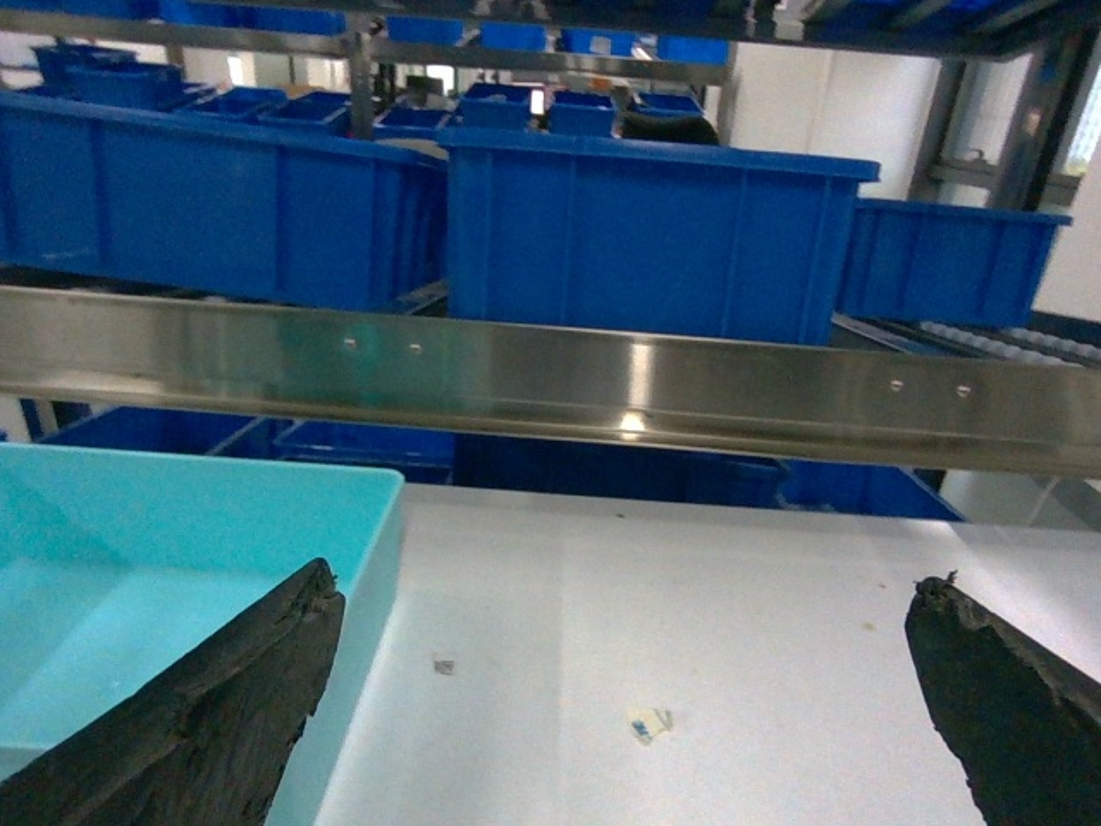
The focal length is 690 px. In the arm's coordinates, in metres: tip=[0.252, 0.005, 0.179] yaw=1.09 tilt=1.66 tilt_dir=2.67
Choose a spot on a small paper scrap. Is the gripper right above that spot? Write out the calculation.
Small paper scrap: pixel (649, 725)
Where the gripper would land: below the image
Gap right in the image ≈ 0.062 m
Gap up in the image ≈ 0.233 m
Image right, in the arm's axes = (cos(yaw), sin(yaw)) = (cos(1.09), sin(1.09)) = (0.462, 0.887)
Image up, in the arm's axes = (-sin(yaw), cos(yaw)) = (-0.887, 0.462)
Move = gap right × image right + gap up × image up = 0.062 × (0.462, 0.887) + 0.233 × (-0.887, 0.462) = (-0.178, 0.163) m
New position = tip + move = (0.252, 0.005) + (-0.178, 0.163) = (0.074, 0.168) m
Length of the move = √((-0.178)² + 0.163²) = 0.241 m
Lined up (within 0.02 m)? 0.241 ≥ 0.02, so no
